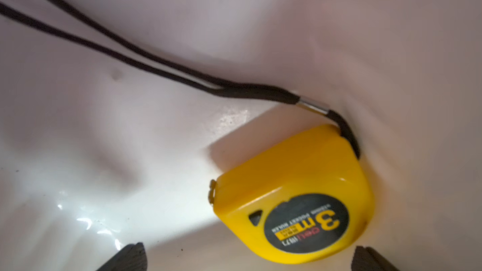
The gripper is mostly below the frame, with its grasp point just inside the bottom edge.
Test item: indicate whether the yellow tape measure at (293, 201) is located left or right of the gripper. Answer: It's right for the yellow tape measure at (293, 201).
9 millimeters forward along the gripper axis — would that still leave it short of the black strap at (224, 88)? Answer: Yes
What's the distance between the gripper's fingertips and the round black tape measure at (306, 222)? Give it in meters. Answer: About 0.028 meters.
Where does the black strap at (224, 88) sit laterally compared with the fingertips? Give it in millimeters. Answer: 10 millimeters to the left, approximately.
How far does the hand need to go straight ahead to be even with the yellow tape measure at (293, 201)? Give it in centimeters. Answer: 0.8 centimeters or so.
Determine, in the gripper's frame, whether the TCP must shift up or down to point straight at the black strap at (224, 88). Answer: You'd move up.
